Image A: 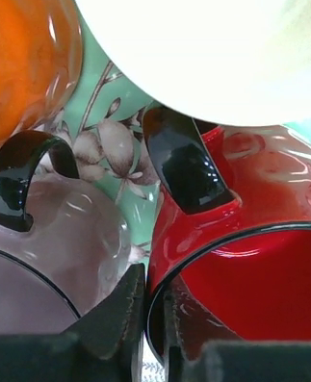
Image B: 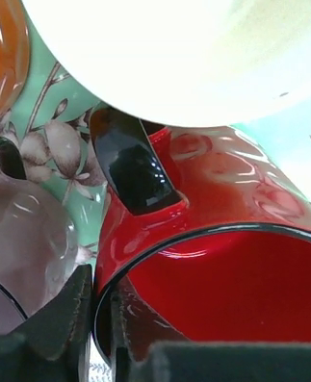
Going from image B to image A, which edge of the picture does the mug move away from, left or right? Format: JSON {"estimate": "left"}
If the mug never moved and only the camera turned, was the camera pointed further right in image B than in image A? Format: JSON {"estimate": "yes"}
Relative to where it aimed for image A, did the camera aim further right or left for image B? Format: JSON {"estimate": "right"}
